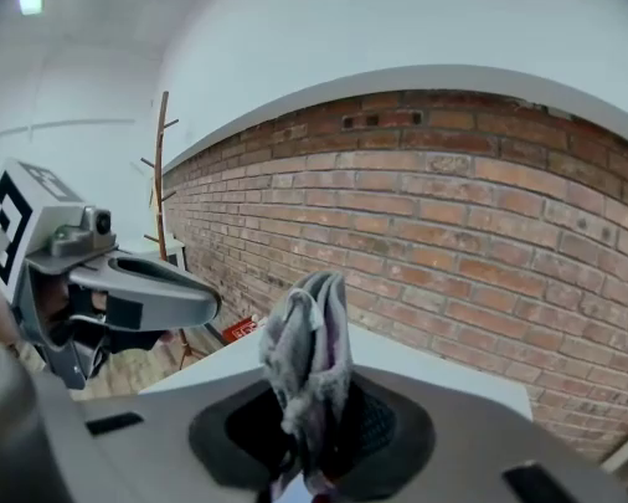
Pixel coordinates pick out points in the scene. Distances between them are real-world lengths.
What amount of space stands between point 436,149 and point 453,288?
35.1 cm

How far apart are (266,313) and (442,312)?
770 millimetres

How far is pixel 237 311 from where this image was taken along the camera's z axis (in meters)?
1.086

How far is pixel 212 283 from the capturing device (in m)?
1.250

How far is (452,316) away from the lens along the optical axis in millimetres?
414

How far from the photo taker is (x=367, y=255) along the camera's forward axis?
1.780ft

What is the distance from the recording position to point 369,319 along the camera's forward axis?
56.4 centimetres

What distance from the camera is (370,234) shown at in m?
0.531

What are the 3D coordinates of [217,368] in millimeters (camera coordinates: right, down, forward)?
(-237, 281, 375)

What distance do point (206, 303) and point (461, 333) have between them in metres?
0.583

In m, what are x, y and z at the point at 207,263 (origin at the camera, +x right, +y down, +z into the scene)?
(-0.769, 0.080, 1.246)

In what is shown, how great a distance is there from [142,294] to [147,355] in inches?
85.84

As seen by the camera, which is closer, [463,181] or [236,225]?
[463,181]

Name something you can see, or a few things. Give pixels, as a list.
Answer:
- grey cloth [305, 324]

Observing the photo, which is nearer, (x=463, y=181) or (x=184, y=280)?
(x=184, y=280)

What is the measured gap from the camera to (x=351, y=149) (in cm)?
51.9

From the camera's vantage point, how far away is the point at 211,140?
83.0cm

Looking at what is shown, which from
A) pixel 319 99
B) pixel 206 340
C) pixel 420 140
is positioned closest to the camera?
pixel 420 140
